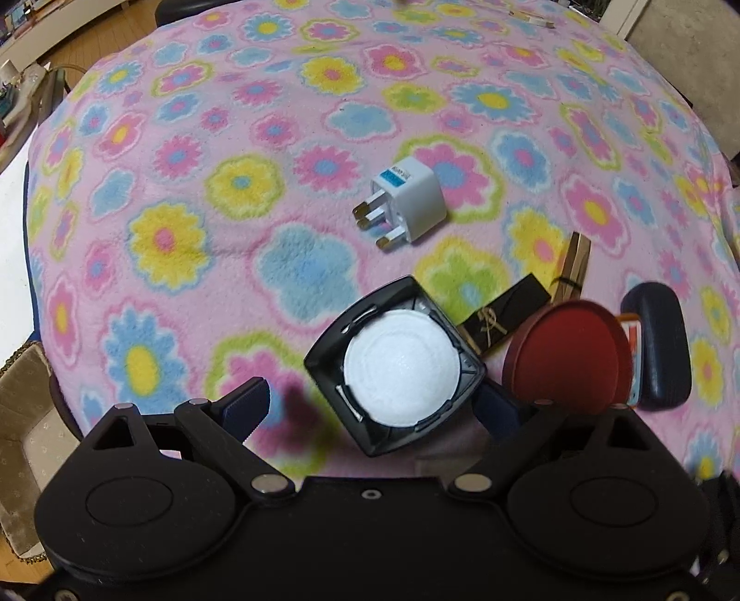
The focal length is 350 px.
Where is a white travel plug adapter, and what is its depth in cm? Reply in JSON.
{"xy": [407, 199], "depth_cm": 17.2}
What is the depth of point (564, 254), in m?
0.190
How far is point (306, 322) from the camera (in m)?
0.178
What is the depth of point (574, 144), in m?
0.231
